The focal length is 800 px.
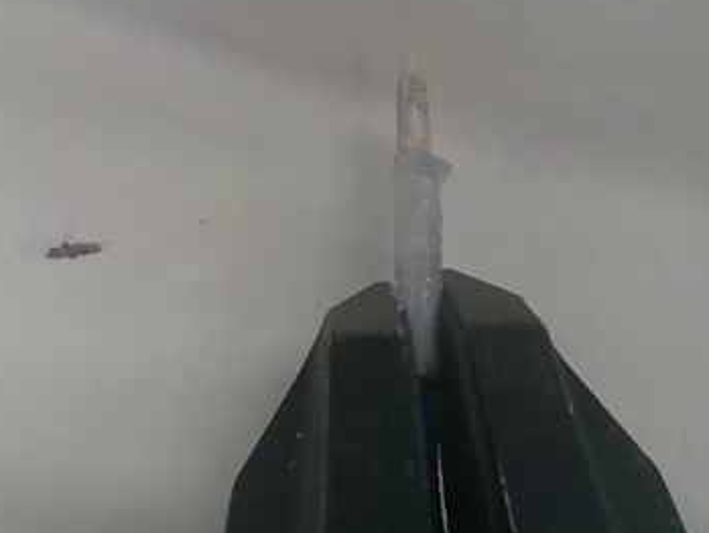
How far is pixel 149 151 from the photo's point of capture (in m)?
0.12

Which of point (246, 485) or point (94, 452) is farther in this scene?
point (94, 452)

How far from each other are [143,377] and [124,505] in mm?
16

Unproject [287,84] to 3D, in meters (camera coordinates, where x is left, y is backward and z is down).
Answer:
(0.011, -0.134, -0.031)

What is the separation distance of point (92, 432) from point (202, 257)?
0.03 m

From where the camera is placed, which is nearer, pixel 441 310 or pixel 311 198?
pixel 441 310

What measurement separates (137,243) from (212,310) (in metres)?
0.02

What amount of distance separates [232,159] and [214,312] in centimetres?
2.7

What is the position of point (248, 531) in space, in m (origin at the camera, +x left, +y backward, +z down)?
(0.008, -0.063, 0.021)

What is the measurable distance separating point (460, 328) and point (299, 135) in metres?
0.06

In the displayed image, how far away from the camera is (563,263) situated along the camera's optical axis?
0.389 ft

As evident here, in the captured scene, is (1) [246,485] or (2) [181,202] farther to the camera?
(2) [181,202]

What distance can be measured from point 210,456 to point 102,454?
1.3 cm

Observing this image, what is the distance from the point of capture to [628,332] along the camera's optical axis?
11.4 centimetres

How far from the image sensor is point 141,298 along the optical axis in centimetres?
10.9

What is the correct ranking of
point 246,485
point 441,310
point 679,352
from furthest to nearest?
point 679,352, point 441,310, point 246,485

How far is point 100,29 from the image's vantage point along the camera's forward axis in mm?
137

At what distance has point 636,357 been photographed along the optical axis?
0.11m

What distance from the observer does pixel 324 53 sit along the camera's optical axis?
139mm

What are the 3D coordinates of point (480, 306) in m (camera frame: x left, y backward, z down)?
(-0.013, -0.084, 0.004)

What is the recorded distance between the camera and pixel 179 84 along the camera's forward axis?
0.13 m

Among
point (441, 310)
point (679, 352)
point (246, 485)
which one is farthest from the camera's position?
point (679, 352)

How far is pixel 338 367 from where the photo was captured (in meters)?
0.07
